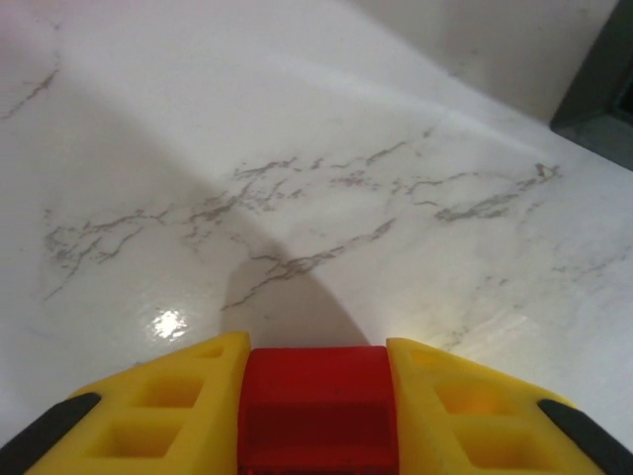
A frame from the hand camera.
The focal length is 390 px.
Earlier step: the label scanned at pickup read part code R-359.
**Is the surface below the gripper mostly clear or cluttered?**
Mostly clear

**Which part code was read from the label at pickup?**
The part code read at pickup was R-359.

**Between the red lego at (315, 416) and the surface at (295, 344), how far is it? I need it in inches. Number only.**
0.8

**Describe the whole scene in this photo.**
Two yellow gripper fingers with dark parts at their outer edges reach in from the bottom, with a red block-like object between them. Below is a glossy white surface with grey-brown marble veins, soft shadows and a bright reflection. Part of a dark, straight-edged object shows at the upper right.

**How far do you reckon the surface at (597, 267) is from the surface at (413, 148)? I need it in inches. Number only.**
2.0

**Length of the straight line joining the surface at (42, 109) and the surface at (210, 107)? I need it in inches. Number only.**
1.7

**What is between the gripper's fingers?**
A red block-like object

